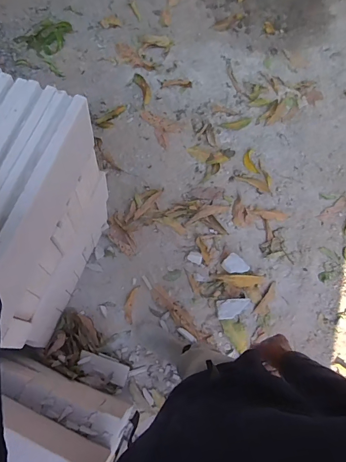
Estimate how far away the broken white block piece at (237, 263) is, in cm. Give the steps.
Edge pixels: (229, 254), (247, 273)
Physical span ≈ 11.5 cm
Span in pixels = sqrt((247 - 229)^2 + (273 - 254)^2) = 26 px
Focal length ≈ 340 px
Depth = focal length * physical span / span in pixels = 340 * 11.5 / 26 = 150.4 cm
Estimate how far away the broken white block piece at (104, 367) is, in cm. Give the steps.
Edge pixels: (80, 358), (128, 377)
Physical span ≈ 19.3 cm
Span in pixels = sqrt((128 - 80)^2 + (377 - 358)^2) = 52 px
Depth = focal length * physical span / span in pixels = 340 * 19.3 / 52 = 126.2 cm
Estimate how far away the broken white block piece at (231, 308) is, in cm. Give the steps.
Edge pixels: (216, 306), (250, 304)
Physical span ≈ 14.0 cm
Span in pixels = sqrt((250 - 216)^2 + (306 - 304)^2) = 34 px
Depth = focal length * physical span / span in pixels = 340 * 14.0 / 34 = 140.0 cm
